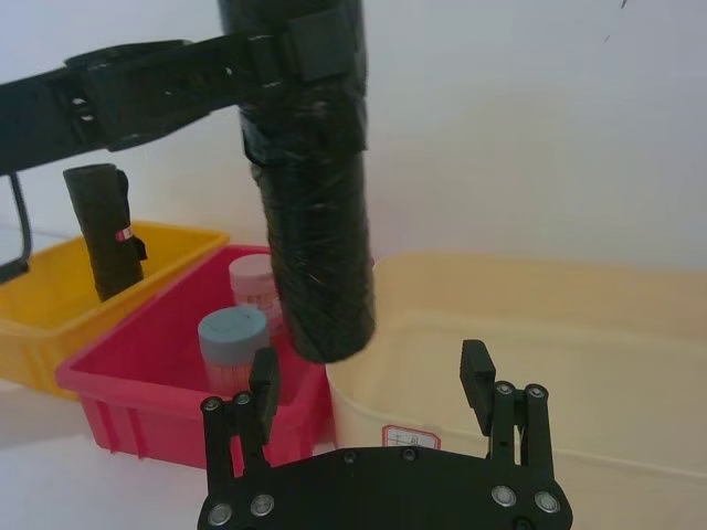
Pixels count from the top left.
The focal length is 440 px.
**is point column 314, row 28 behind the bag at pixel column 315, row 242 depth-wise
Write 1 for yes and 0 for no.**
0

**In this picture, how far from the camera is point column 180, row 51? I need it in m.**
0.118

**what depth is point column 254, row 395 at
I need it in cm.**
15.2

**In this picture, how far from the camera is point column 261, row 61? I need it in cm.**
12.7

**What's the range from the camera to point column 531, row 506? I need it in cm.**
9.9

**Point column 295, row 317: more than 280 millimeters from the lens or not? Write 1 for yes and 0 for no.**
0

